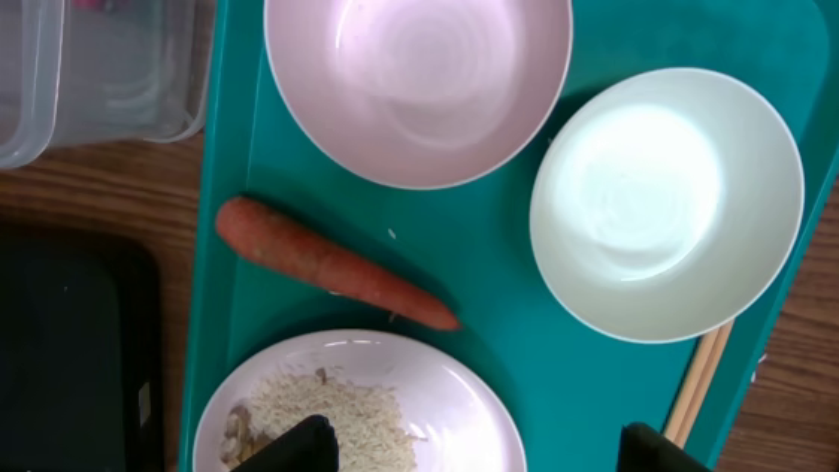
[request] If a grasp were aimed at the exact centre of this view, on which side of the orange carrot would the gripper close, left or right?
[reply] Right.
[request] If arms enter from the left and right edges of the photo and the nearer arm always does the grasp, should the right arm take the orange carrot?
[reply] No.
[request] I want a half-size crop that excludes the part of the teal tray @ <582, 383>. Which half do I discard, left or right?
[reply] Right.
